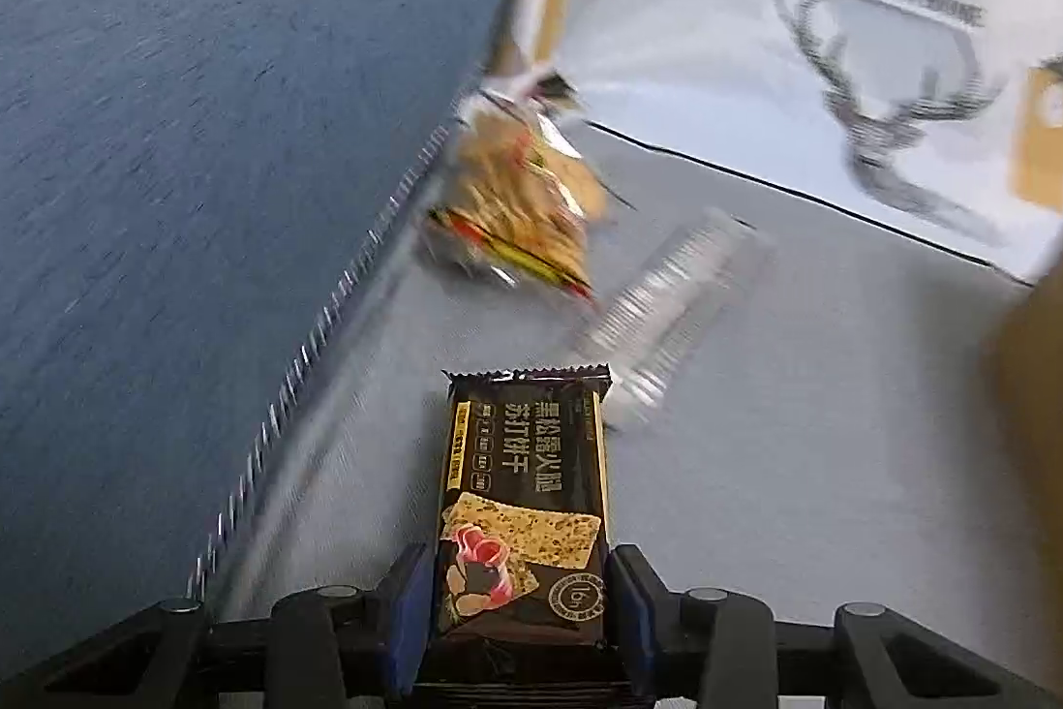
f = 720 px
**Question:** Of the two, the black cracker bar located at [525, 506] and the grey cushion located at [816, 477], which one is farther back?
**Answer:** grey cushion

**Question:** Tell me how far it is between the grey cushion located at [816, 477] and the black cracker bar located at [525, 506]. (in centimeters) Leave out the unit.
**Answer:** 14

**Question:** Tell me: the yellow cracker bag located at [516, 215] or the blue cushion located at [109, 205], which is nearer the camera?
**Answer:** blue cushion

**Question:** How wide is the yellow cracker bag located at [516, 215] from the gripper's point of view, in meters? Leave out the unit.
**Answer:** 0.07

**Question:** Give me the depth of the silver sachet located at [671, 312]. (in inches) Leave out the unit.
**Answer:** 11

